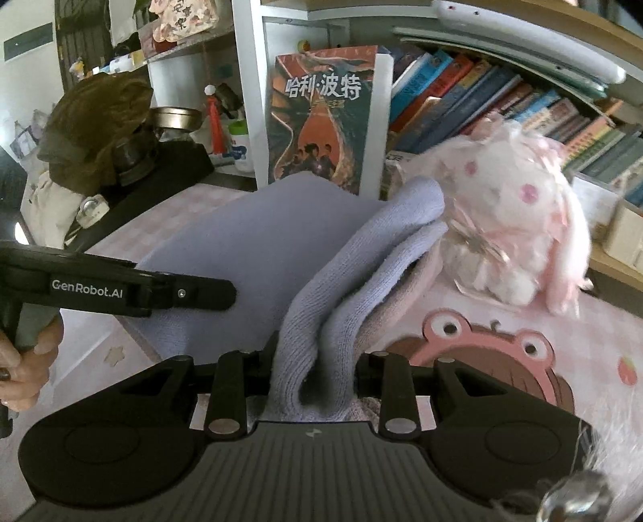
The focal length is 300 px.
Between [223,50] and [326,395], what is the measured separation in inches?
36.43

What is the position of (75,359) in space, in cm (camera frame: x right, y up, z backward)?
(-25.3, -9.8, -23.9)

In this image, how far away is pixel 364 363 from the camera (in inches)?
3.74

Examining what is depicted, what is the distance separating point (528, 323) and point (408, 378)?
0.838 ft

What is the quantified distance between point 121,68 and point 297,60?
67.7 cm

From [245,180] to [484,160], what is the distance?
44.5 cm

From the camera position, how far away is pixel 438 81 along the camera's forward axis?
32.0 cm

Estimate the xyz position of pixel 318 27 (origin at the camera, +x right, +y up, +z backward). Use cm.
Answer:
(1.7, 49.4, -47.2)

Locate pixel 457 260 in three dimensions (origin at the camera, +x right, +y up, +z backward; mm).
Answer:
(150, 8, -282)

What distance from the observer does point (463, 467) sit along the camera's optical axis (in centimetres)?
4.1

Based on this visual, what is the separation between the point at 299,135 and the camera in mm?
368

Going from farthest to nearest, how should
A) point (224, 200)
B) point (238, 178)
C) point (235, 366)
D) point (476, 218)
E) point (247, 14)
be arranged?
point (238, 178)
point (224, 200)
point (247, 14)
point (476, 218)
point (235, 366)

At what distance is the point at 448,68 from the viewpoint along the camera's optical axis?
0.992ft

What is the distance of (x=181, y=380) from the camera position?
7.1 centimetres

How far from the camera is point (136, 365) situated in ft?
0.782

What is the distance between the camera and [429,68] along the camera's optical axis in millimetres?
313

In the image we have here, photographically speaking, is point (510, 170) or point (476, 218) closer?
point (510, 170)

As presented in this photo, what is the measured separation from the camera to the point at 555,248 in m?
0.211

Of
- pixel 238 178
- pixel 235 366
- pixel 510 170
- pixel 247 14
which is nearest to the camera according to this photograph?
pixel 235 366

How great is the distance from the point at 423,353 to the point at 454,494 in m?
0.214

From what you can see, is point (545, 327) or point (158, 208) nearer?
point (545, 327)

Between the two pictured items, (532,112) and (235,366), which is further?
(532,112)

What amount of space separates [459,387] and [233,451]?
0.183ft
